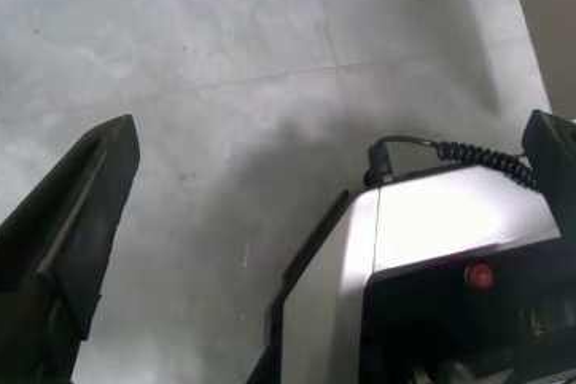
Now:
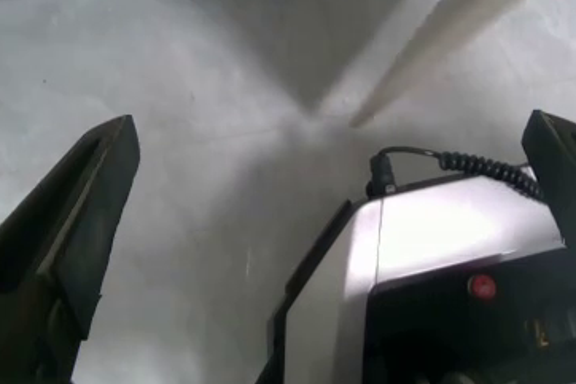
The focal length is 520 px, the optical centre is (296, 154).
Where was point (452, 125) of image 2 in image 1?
[441, 77]
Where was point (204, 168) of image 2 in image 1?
[195, 117]
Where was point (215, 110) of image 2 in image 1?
[206, 60]
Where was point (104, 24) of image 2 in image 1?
out of view
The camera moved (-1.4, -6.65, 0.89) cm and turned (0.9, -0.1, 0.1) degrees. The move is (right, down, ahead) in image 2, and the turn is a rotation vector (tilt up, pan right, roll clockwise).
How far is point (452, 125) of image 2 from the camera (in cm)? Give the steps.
Same point in image 1: (441, 77)
Lens distortion: small
Without the rotation = (441, 77) rotated by (-0.9, 0.1, -0.1) degrees = (442, 85)
Parallax in y = 85 − 125 = -40 px
Pixels from centre = 85 − 154 = -69 px
Depth = (focal length × move down − pixels from centre × move ahead) / parallax = (520 × (-6.65) − (-69) × 0.89) / (-40) = (-3458 − (-61.41)) / (-40) = -3396.59 / (-40) = 84.9 cm
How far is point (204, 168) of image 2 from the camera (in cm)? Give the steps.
Same point in image 1: (195, 117)
Lens distortion: small
Without the rotation = (195, 117) rotated by (-0.9, 0.1, -0.1) degrees = (196, 125)
Parallax in y = 125 − 168 = -43 px
Pixels from centre = 125 − 154 = -29 px
Depth = (focal length × move down − pixels from centre × move ahead) / parallax = (520 × (-6.65) − (-29) × 0.89) / (-43) = (-3458 − (-25.81)) / (-43) = -3432.19 / (-43) = 79.8 cm
